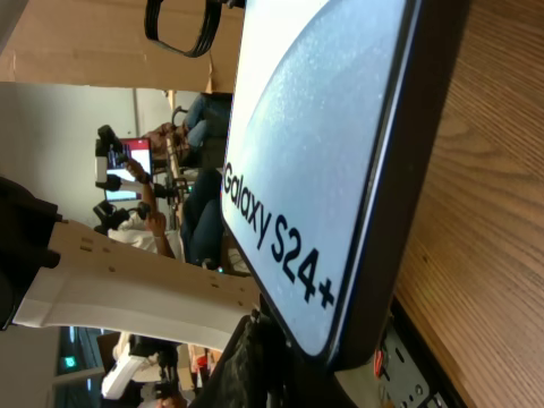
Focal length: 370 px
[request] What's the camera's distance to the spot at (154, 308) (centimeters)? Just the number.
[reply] 28.6
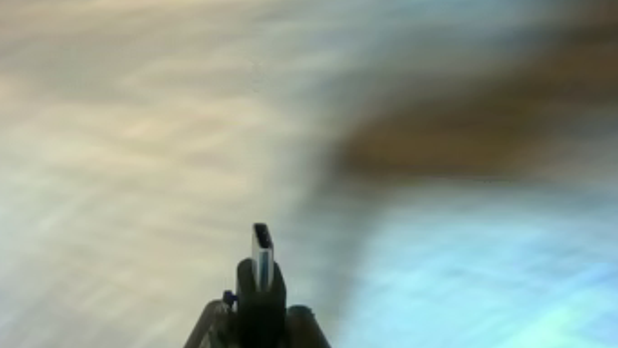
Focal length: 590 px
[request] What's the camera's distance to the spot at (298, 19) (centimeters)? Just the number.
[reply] 10.0
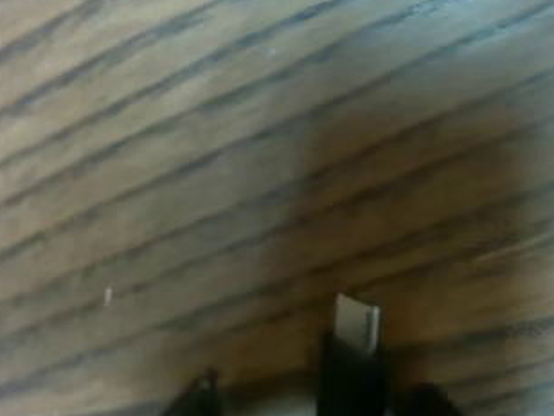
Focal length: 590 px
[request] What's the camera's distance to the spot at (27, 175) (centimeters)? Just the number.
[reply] 10.4
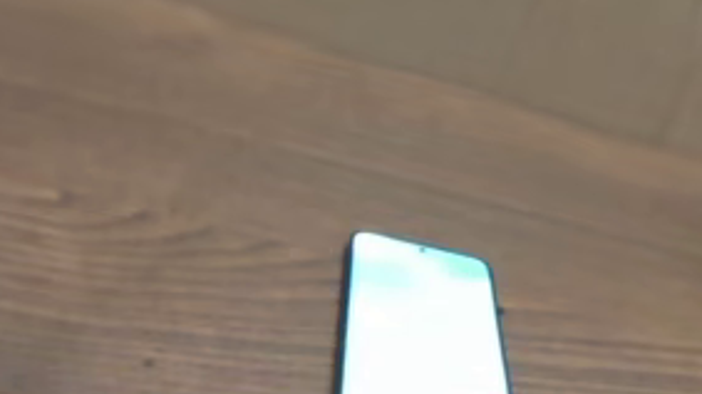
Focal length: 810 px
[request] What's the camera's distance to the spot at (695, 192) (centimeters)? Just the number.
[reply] 58.7
